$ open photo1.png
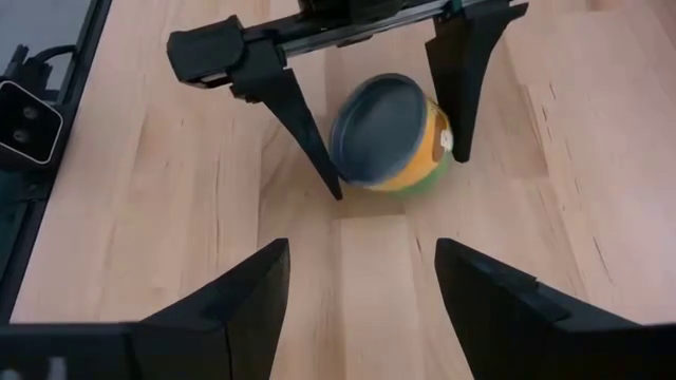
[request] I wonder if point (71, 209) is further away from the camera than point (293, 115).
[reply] Yep
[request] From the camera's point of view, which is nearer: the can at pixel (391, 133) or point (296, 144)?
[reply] The can at pixel (391, 133)
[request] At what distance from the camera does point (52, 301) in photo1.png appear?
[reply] 20.2 cm
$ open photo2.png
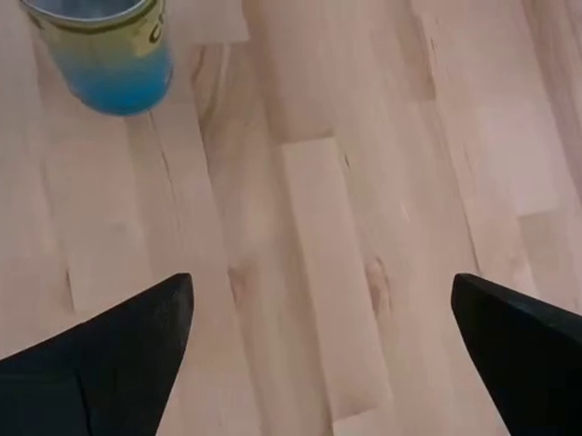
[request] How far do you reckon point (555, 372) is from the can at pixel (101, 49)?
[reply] 20.5 cm
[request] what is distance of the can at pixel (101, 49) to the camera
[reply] 18.1 cm
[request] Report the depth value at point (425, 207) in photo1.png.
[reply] 21.0 cm
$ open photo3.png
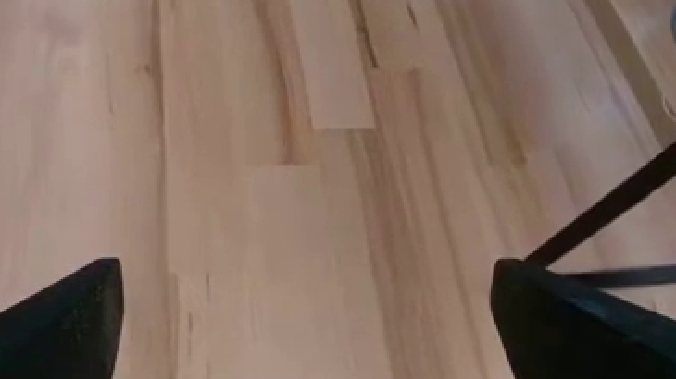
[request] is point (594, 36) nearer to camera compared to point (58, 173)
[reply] Nope
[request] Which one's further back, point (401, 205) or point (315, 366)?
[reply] Point (401, 205)
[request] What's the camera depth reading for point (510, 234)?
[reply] 37.5 cm
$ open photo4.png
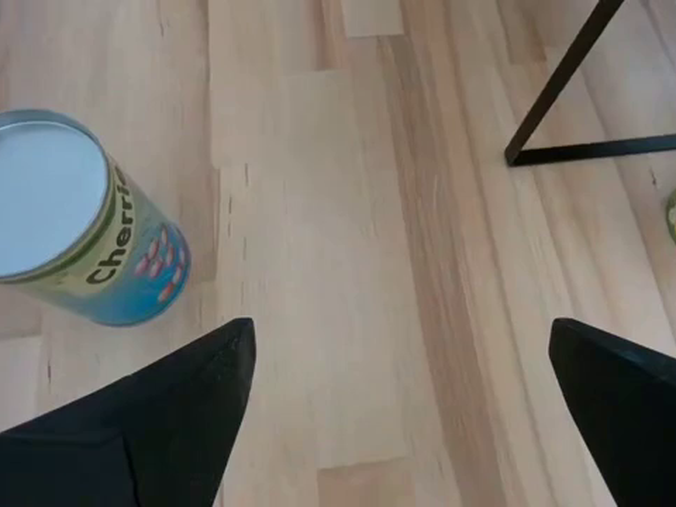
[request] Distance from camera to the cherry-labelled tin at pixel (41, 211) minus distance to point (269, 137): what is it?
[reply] -12.0 cm
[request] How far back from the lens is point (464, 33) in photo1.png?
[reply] 16.1 cm
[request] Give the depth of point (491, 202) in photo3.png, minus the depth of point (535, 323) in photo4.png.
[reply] 13.3 cm
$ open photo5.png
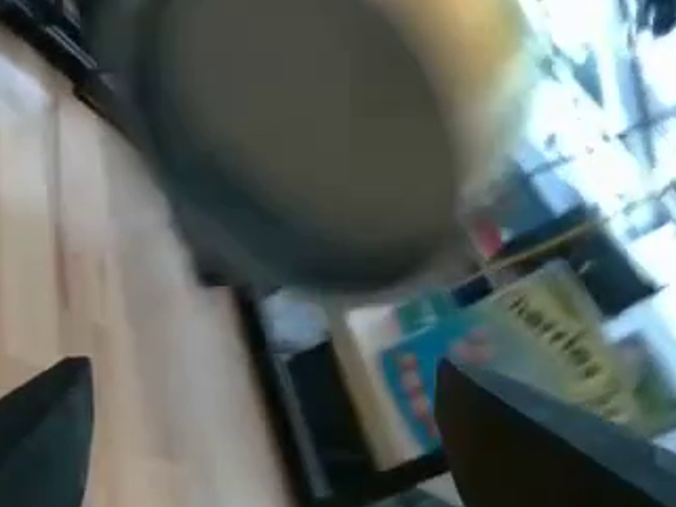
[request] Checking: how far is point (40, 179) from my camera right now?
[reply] 43.5 cm
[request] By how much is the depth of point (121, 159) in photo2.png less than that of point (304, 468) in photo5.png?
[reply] 30.6 cm
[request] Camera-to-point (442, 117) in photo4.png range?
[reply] 29.4 cm
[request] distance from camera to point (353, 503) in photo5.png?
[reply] 30.7 cm
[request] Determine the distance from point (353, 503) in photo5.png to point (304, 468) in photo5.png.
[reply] 25.7 cm
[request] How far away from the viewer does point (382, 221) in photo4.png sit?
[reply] 27.1 cm
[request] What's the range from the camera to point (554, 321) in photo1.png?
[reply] 5.8 cm
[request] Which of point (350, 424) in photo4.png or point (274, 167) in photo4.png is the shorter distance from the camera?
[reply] Point (350, 424) in photo4.png
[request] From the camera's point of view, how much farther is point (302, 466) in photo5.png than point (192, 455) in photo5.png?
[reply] 12.1 cm
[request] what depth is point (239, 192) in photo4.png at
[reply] 27.7 cm
